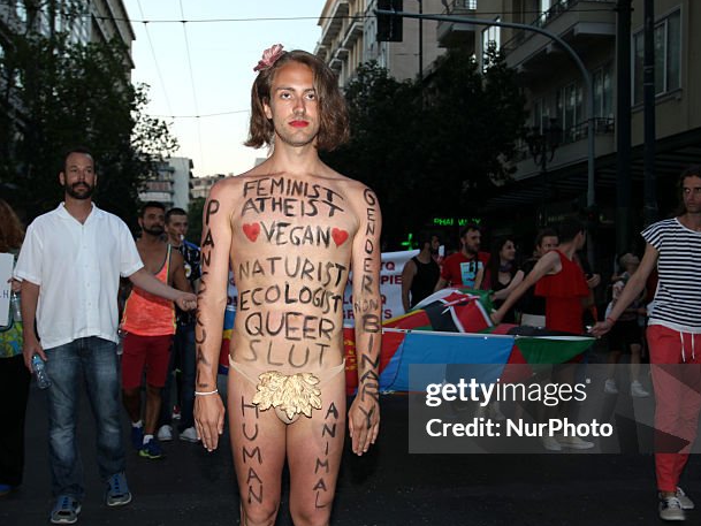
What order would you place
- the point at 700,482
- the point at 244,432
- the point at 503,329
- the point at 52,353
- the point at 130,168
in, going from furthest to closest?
the point at 130,168
the point at 503,329
the point at 700,482
the point at 52,353
the point at 244,432

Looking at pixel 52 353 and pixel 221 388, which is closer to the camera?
pixel 52 353

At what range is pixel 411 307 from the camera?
11.5 metres

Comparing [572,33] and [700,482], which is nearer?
[700,482]

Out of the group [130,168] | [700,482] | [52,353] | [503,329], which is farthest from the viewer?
[130,168]

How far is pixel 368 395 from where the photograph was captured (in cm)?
347

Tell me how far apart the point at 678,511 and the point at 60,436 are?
362cm

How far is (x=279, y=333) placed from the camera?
11.1 feet

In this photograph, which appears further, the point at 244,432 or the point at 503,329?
the point at 503,329

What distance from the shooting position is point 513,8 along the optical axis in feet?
109

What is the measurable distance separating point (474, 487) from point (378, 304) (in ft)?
11.3

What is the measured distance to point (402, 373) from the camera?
7.10m

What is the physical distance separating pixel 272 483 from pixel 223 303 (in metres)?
0.66

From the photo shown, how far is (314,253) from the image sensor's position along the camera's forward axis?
344cm

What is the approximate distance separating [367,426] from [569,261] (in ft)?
17.5

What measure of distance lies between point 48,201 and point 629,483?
78.6 ft

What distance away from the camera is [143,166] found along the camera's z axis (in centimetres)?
3313

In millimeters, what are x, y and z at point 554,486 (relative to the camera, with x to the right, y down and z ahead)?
(1372, 1509, 6671)

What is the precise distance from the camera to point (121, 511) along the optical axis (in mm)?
5932

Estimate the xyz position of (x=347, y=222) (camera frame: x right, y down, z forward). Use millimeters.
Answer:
(-13, -143, 3490)

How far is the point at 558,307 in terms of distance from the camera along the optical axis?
846 cm

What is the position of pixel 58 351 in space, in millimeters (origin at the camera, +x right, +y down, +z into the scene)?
(-1717, 521, 5648)

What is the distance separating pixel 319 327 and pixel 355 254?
315mm
